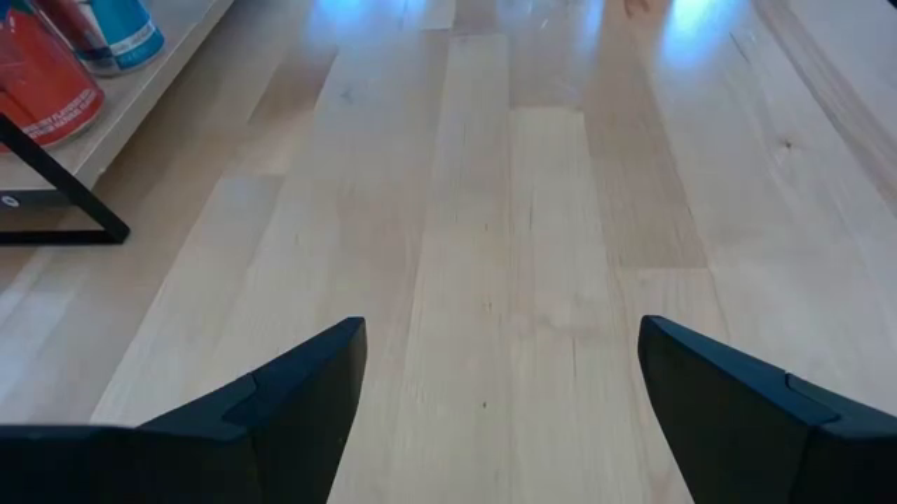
- Up or down in the image to point at the red can?
= up
- The red can, left or right of the fingertips, and how much in mm? Count right as positive.
= -218
- How far to go forward till I'm level with the red can in mm?
= 149
